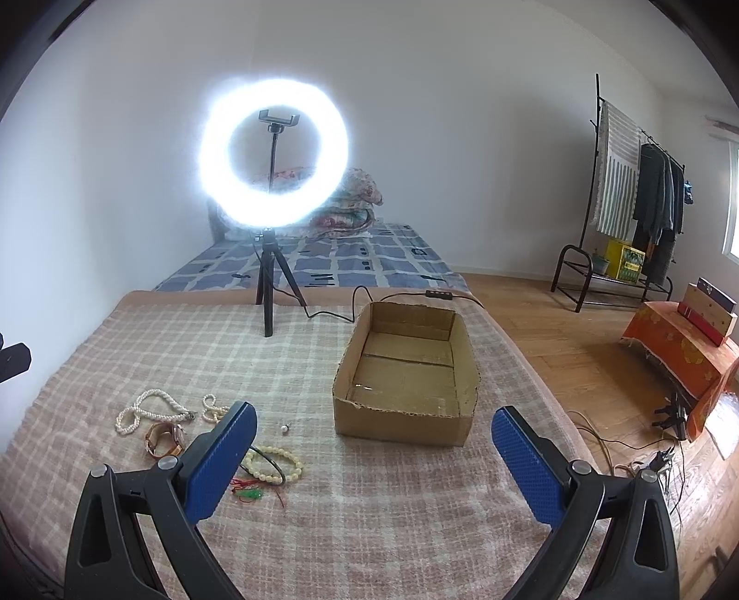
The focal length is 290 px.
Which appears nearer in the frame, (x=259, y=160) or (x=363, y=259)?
(x=363, y=259)

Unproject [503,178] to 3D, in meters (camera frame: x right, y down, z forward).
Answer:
(0.879, -0.950, 1.577)

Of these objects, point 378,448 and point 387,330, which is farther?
point 387,330

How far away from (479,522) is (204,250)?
1332 mm

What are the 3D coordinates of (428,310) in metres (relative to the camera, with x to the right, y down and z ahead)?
(0.105, -0.019, 0.514)

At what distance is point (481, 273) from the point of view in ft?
6.301

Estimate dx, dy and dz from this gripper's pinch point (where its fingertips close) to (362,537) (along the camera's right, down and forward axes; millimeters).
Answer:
(-10, 174, 89)

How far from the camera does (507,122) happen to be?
137.3 cm

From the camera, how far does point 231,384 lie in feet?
1.280

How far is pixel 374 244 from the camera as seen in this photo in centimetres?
119.0

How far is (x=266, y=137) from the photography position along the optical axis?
1359mm

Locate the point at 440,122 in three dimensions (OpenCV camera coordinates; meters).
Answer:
(0.423, -1.214, 1.391)

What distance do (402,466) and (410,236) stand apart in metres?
1.272

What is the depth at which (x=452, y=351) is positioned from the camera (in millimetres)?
490

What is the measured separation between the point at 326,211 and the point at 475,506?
3.977 feet

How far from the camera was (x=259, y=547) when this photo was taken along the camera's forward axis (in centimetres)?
19.4

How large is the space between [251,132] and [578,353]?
7.082 feet

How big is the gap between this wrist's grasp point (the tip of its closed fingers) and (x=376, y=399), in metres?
0.265

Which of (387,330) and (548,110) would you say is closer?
(387,330)

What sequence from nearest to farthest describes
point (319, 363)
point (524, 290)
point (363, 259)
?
point (319, 363) < point (363, 259) < point (524, 290)

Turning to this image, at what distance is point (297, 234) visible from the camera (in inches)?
48.44

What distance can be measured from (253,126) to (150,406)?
1.673 meters

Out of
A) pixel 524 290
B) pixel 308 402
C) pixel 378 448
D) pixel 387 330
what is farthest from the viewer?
pixel 524 290

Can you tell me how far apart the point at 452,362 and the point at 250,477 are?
35.6 centimetres

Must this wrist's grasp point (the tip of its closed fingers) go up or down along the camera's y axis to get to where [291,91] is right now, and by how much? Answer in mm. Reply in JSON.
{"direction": "up", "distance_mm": 418}

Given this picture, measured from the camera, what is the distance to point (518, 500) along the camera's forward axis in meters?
0.243

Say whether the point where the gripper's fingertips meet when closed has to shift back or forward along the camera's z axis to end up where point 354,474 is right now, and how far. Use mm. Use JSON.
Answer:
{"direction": "forward", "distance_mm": 156}
